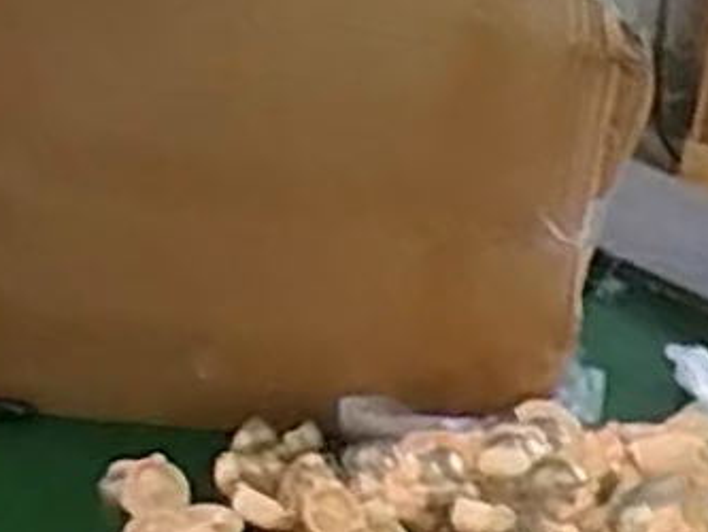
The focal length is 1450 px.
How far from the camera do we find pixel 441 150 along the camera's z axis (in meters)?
1.112

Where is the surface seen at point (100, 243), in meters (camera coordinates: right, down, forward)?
(-0.196, -0.018, 1.120)

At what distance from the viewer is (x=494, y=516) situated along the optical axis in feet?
3.072

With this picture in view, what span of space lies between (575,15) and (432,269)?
0.214m

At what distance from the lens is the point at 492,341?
1.153 metres

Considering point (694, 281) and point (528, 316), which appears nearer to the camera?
point (528, 316)

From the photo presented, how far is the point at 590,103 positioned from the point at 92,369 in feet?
1.422

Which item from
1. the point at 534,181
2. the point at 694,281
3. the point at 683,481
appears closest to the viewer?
the point at 683,481

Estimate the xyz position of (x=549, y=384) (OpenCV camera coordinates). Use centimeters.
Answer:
(15.3, 9.3, 116.8)

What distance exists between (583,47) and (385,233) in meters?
0.197

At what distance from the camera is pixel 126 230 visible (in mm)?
1120

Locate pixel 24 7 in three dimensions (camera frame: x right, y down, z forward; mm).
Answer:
(-231, -182, 1016)

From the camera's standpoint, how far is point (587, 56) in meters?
1.090

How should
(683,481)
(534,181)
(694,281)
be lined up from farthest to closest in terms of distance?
(694,281) > (534,181) > (683,481)

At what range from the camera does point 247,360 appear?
45.59 inches

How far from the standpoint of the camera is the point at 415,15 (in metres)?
1.064

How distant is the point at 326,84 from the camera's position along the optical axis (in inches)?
42.42

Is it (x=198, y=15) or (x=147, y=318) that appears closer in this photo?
(x=198, y=15)

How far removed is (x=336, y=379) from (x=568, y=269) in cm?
19.8

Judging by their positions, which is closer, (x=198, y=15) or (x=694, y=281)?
(x=198, y=15)

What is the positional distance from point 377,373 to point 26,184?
31.5 centimetres

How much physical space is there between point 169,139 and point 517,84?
0.260 metres

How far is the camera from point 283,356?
1.160 meters
